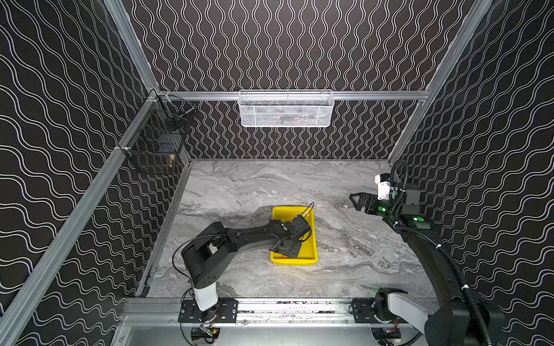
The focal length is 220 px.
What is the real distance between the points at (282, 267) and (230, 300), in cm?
22.5
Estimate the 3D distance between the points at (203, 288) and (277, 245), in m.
0.224
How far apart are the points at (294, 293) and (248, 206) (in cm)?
43.4
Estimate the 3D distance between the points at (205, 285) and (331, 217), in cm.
66.2
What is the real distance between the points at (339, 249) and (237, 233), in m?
0.554
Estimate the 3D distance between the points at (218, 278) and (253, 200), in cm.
57.7
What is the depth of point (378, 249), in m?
0.906
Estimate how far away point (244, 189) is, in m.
1.104
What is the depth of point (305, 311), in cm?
76.8
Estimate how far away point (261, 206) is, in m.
1.040
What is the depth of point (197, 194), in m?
1.081
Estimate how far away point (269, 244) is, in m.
0.595
